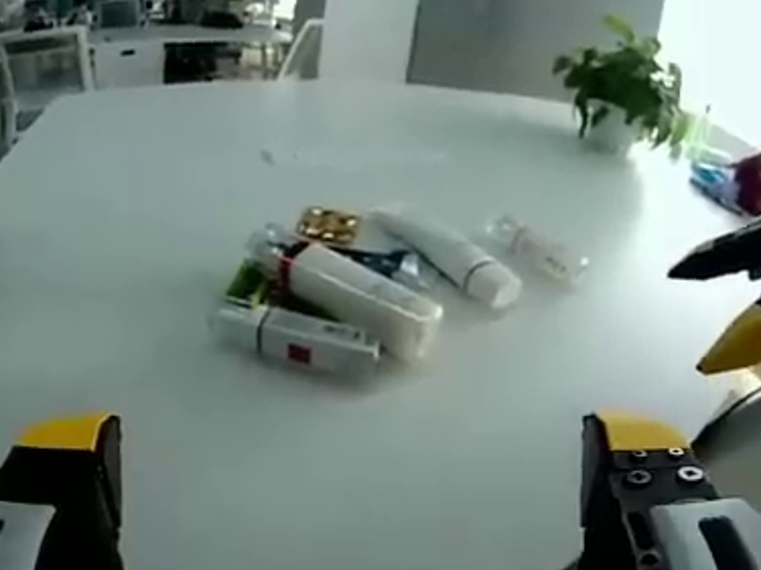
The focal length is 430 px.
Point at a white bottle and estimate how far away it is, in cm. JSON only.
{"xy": [366, 299], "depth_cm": 30.8}
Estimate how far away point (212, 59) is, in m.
3.52
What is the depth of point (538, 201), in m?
0.61
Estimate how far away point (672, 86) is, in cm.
84.4
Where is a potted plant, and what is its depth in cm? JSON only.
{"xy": [628, 94], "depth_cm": 84.7}
